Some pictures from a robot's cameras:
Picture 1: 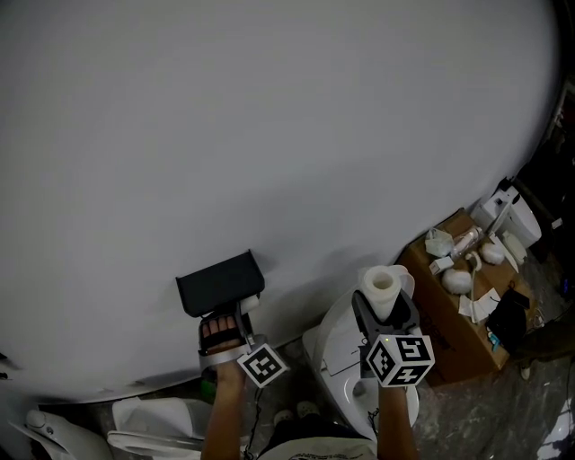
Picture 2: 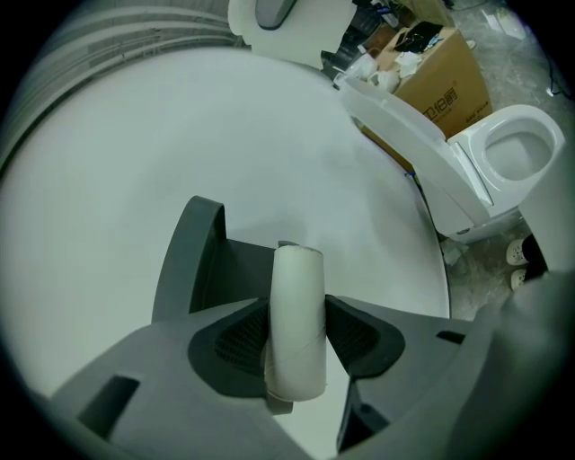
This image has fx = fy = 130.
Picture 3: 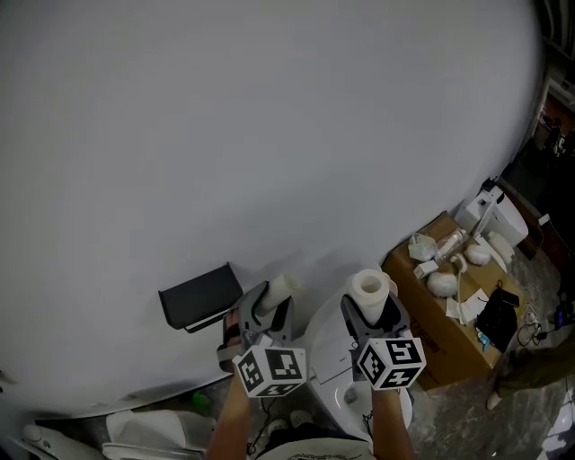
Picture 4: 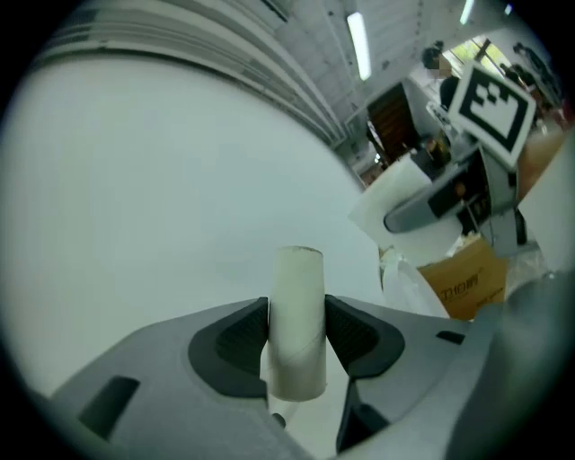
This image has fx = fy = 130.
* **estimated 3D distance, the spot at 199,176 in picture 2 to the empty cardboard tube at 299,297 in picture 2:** 22.4 centimetres
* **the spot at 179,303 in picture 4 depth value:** 13.6 centimetres
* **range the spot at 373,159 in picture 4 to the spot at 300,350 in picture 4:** 532.1 centimetres
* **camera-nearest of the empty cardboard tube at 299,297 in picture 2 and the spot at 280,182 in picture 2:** The empty cardboard tube at 299,297 in picture 2
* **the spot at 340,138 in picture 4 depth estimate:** 274.8 centimetres
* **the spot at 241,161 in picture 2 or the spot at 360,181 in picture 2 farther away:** The spot at 360,181 in picture 2
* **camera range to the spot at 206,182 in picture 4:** 25.6 centimetres
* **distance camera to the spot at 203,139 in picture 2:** 20.8 centimetres
